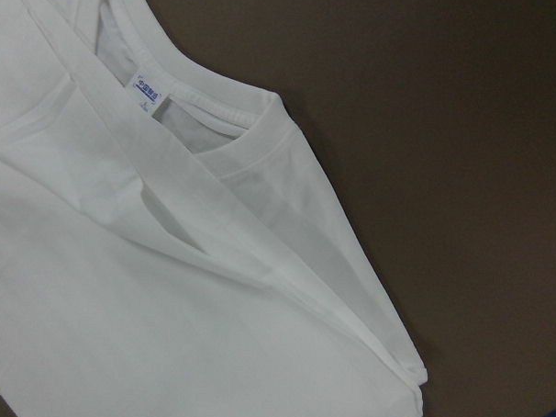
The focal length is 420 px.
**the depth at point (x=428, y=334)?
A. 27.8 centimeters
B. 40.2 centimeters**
A

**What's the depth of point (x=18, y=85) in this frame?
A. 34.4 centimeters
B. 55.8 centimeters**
A

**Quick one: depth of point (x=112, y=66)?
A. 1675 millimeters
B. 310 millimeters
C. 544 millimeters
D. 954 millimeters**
B

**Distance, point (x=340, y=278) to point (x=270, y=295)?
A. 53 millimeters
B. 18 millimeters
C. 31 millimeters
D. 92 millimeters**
A

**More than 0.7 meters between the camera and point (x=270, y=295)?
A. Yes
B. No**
B

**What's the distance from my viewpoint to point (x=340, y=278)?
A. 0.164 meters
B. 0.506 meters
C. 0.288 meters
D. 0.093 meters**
C

